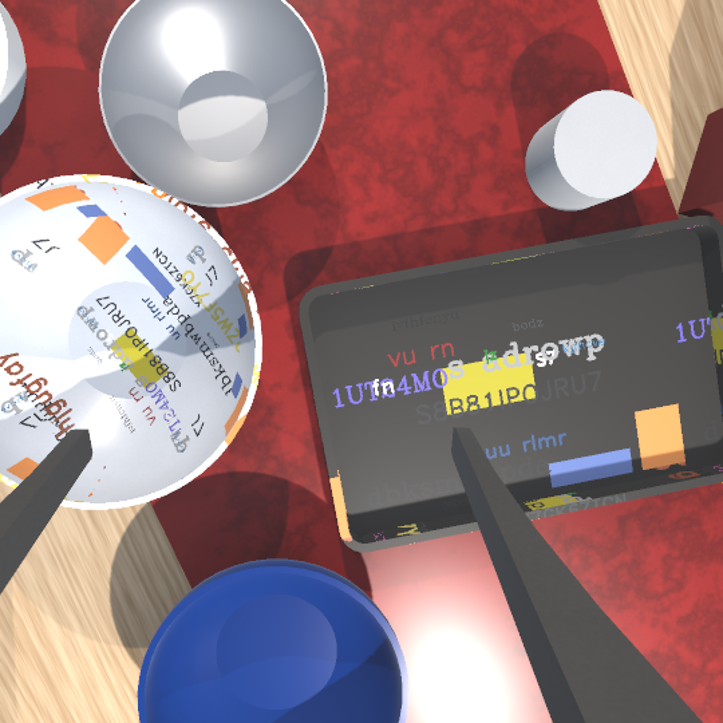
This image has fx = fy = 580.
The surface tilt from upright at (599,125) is 90 deg.
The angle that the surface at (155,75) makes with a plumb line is 49 deg.
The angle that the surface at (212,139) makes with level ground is 0 deg.
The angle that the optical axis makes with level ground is 82 deg.
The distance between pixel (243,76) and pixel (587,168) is 16.4cm.
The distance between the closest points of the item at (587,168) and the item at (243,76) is 10.1cm.
